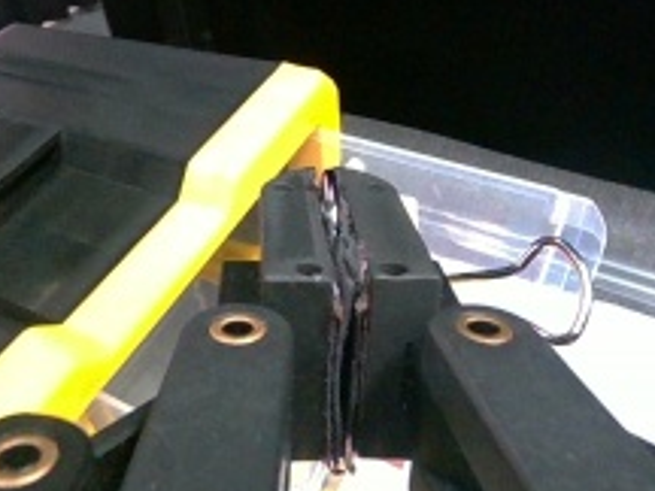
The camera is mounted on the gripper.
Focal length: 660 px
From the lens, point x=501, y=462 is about 60 millimeters away.
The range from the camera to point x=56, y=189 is 194 millimeters.
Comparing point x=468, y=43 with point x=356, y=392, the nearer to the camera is point x=356, y=392.
